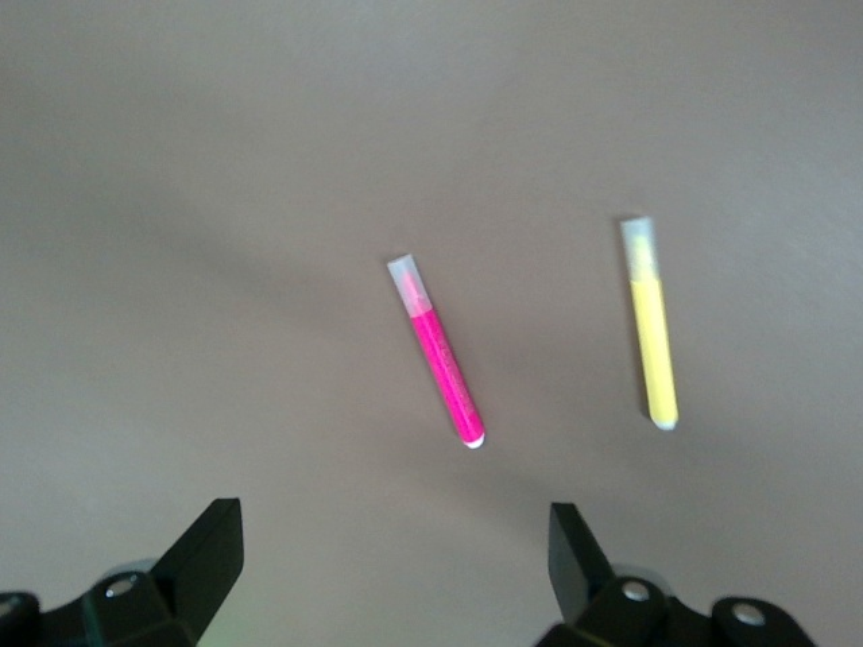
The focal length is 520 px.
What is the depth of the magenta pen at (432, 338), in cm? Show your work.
True size ≈ 13.1 cm
Edges: (399, 259), (477, 447)
Size in the image = √((477 − 399)² + (447 − 259)²) = 204 px
Depth = focal length × true size ÷ size in the image = 520 × 13.1 ÷ 204 = 33.4 cm
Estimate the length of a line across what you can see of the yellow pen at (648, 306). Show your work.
True size ≈ 13.3 cm
Edges: (636, 218), (666, 430)
Size in the image = √((666 − 636)² + (430 − 218)²) = 214 px
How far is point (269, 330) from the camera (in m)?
0.34
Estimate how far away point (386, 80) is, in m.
0.28
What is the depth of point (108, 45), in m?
0.29
